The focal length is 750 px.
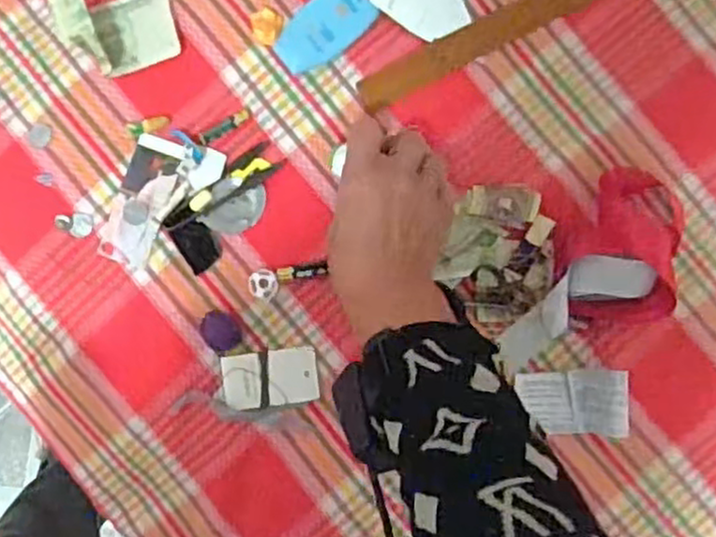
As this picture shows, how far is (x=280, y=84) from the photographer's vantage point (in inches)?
22.92

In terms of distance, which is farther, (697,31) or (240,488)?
(697,31)

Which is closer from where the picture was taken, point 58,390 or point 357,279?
point 357,279

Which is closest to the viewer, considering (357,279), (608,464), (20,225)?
(357,279)

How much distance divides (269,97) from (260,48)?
3.8 cm

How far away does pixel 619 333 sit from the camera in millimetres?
609

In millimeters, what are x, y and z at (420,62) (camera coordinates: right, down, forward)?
(45, -163, 606)

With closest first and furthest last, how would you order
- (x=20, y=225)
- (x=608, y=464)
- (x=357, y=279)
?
1. (x=357, y=279)
2. (x=20, y=225)
3. (x=608, y=464)

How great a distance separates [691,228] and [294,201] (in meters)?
0.317

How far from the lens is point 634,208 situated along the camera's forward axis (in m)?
0.605

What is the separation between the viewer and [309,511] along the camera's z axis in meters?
0.573

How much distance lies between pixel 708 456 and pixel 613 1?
0.373 metres

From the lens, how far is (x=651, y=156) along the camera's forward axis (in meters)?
0.632

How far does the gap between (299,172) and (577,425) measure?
290 mm

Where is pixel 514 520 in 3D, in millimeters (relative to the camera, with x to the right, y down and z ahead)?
(67, 111, 337)

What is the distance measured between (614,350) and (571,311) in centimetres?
5.3

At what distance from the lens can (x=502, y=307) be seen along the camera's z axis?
59.7 centimetres

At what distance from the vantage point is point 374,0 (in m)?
0.579

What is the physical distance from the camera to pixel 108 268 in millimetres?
556

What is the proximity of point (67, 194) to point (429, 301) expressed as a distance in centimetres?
28.5

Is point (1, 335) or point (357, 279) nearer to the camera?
point (357, 279)

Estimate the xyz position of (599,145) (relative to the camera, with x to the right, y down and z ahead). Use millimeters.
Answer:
(186, -96, 621)

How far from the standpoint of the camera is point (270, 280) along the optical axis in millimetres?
562
